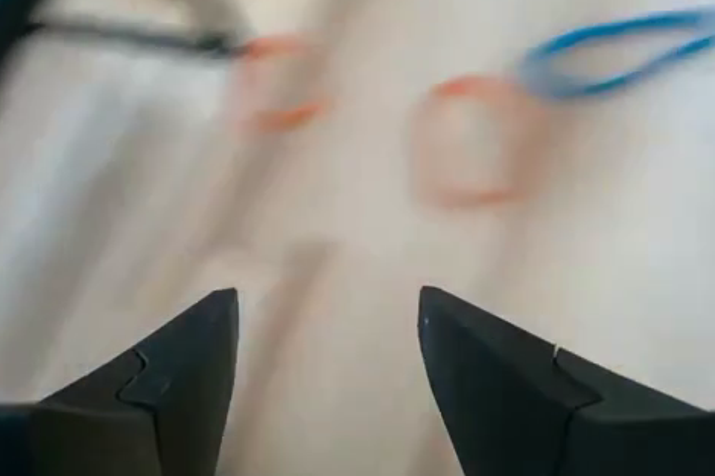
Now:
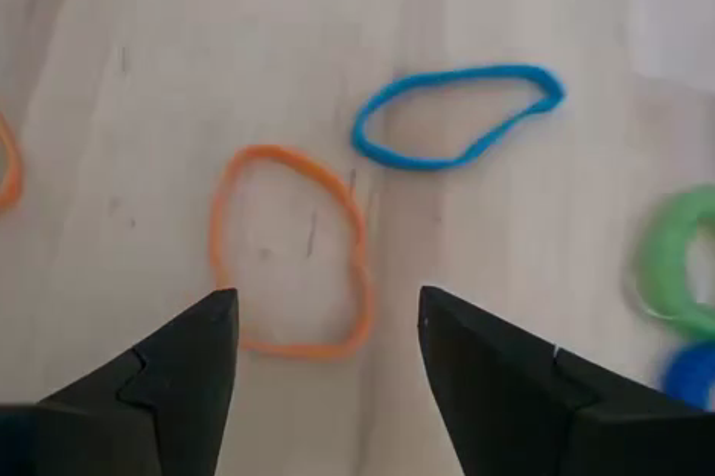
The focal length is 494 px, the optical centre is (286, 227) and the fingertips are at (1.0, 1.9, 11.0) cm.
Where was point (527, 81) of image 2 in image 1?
[689, 25]
